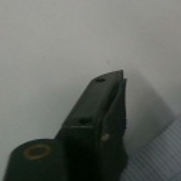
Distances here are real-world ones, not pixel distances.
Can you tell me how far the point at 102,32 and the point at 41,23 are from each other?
25 millimetres

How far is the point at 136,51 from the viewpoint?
12.2 centimetres

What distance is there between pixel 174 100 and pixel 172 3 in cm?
4.2

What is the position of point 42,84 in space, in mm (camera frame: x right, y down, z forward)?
(-17, -2, 124)

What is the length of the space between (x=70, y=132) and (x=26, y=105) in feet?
0.182

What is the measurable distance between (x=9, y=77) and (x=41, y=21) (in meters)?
0.026

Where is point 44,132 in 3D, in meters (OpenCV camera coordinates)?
(-0.015, 0.015, 0.117)

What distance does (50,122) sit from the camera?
11.8cm

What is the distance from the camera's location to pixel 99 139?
0.070 m

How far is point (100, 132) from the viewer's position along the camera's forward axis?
0.071m

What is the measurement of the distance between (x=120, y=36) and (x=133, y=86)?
0.022 m

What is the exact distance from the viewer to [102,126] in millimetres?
72

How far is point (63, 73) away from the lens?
0.406ft

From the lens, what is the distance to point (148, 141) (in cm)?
9.4

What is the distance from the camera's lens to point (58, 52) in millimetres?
127

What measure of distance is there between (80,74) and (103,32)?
0.065ft

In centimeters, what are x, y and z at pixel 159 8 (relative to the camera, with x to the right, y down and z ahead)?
(2.9, -3.4, 12.6)

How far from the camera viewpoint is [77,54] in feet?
0.411
